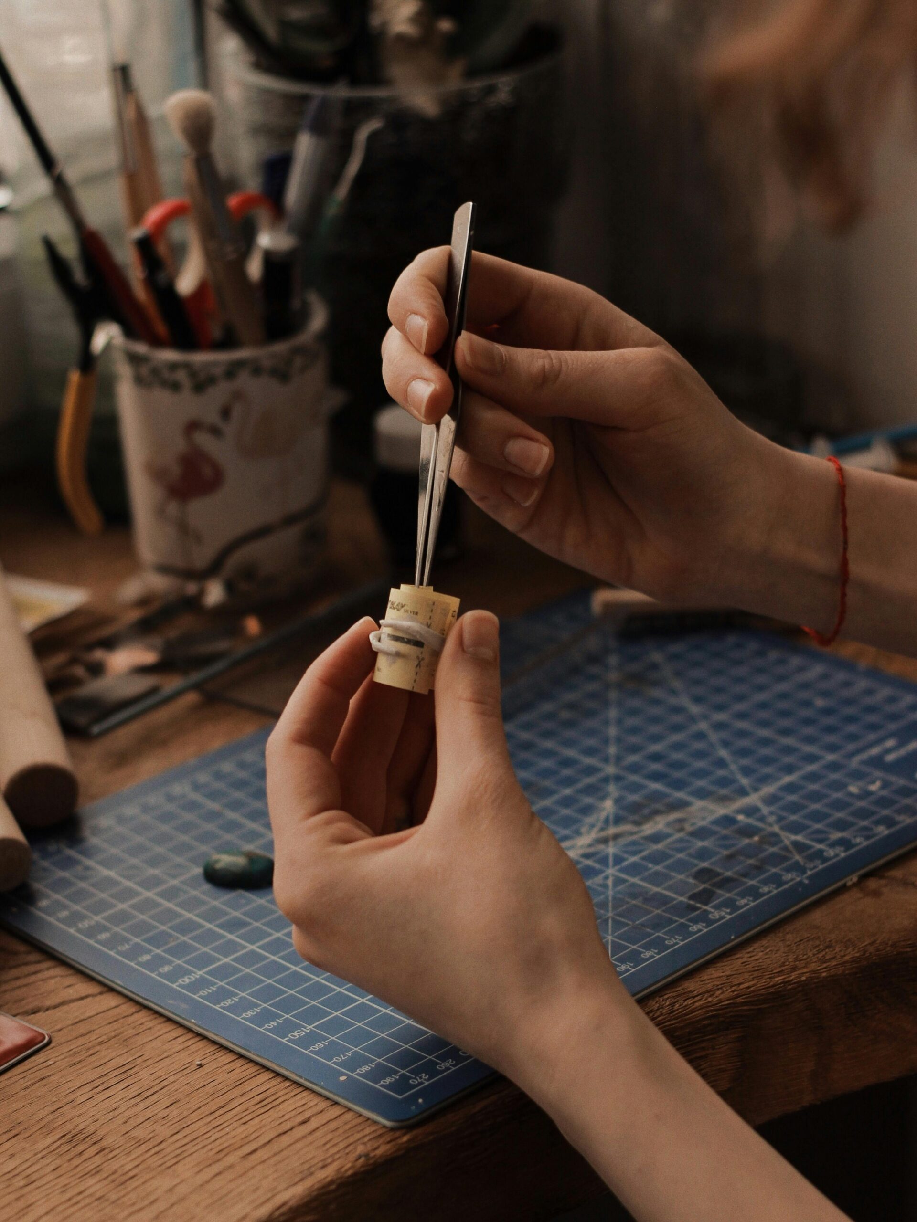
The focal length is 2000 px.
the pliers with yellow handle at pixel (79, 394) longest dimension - 11.2 cm
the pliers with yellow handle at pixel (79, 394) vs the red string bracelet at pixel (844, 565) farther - The pliers with yellow handle
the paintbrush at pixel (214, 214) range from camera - 70.1 cm
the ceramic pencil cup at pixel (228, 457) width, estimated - 8.8 cm
